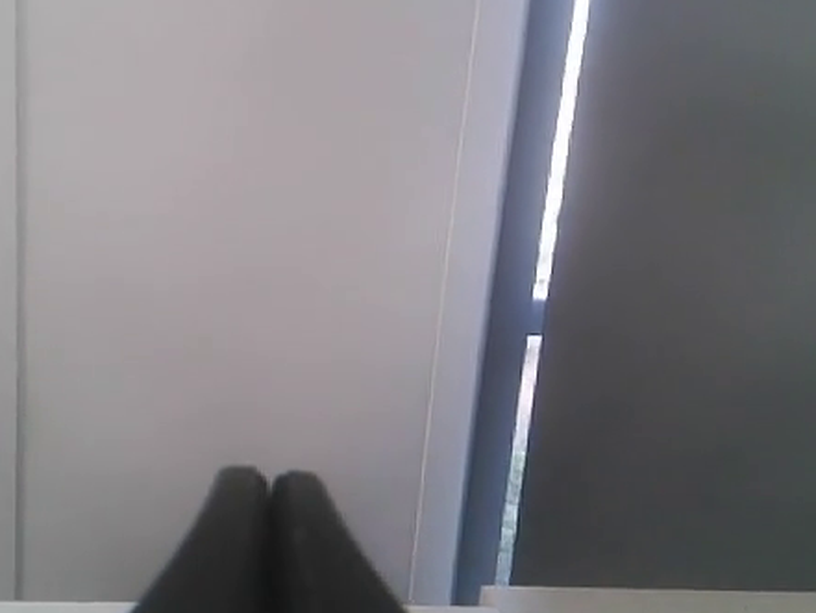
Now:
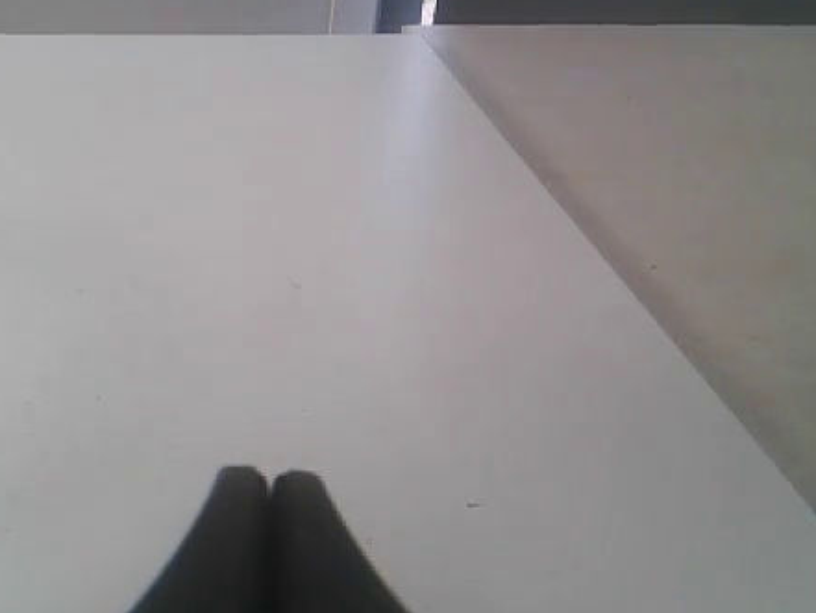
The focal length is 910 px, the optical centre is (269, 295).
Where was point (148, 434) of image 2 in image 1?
out of view
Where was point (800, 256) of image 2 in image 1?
out of view
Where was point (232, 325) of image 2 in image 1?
out of view
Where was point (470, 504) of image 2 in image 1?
out of view
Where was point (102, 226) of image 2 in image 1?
out of view
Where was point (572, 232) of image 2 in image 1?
out of view
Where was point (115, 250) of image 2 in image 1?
out of view
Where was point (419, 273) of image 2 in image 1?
out of view
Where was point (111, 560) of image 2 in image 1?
out of view
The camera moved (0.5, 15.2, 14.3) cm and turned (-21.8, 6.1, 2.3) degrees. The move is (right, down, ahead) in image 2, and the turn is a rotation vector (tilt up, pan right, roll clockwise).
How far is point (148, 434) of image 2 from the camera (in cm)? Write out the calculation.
In image 1: out of view, so can't triangulate
Depth ~ 34.4 cm
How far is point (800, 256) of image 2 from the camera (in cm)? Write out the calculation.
In image 1: out of view, so can't triangulate
Depth ~ 48.6 cm
